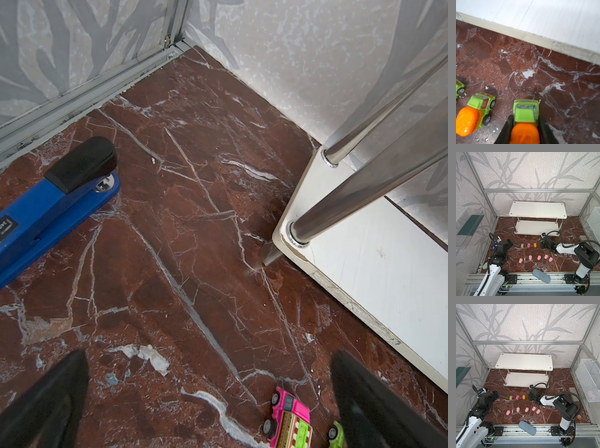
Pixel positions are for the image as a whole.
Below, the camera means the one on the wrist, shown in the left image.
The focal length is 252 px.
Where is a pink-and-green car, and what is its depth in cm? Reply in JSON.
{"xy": [289, 419], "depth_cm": 22.2}
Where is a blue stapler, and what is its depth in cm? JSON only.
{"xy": [37, 217], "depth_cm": 20.0}
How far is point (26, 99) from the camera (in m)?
0.331
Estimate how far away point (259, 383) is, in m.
0.255
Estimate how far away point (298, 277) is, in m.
0.336
